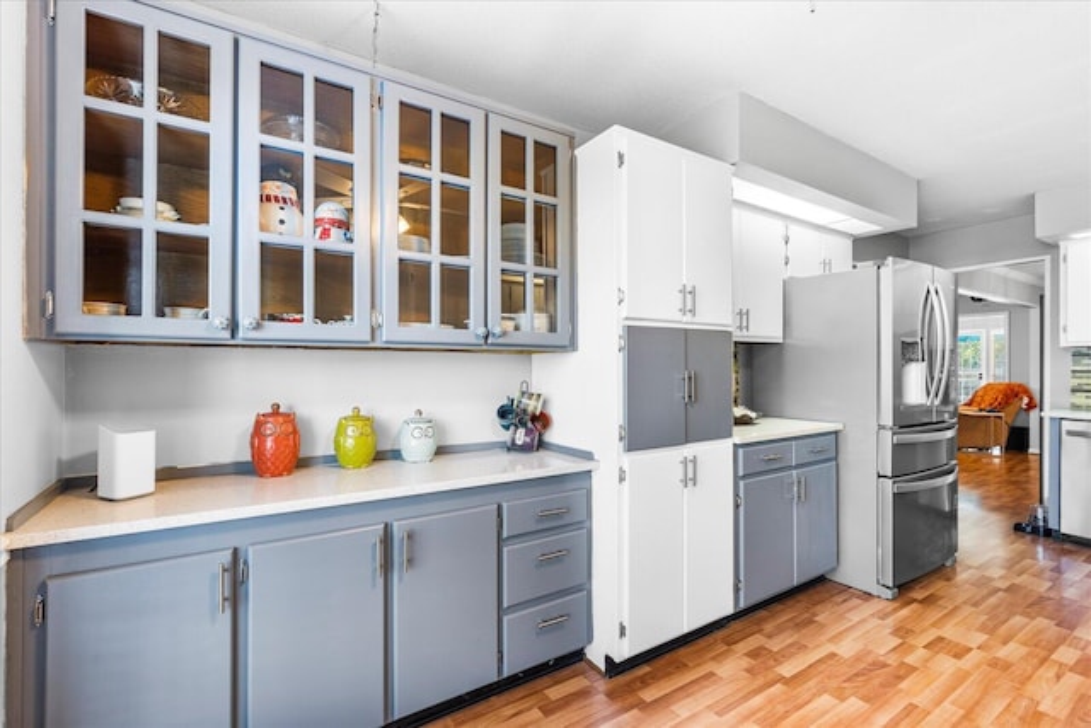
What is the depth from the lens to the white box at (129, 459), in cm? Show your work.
Opposite edges: (123, 429), (123, 500)
Real size across the line of sight: about 21.0 cm
Size in the image = 500 - 429 = 71 px
Focal length: about 520 px
Depth = focal length * real size / size in the image = 520 * 21.0 / 71 = 153.8 cm
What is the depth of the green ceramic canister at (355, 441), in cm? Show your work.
Opposite edges: (355, 406), (355, 468)
Real size across the line of sight: about 24.5 cm
Size in the image = 468 - 406 = 62 px
Depth = focal length * real size / size in the image = 520 * 24.5 / 62 = 205.5 cm
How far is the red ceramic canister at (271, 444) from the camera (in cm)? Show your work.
Opposite edges: (275, 402), (275, 477)
Real size across the line of sight: about 27.1 cm
Size in the image = 477 - 402 = 75 px
Depth = focal length * real size / size in the image = 520 * 27.1 / 75 = 187.9 cm
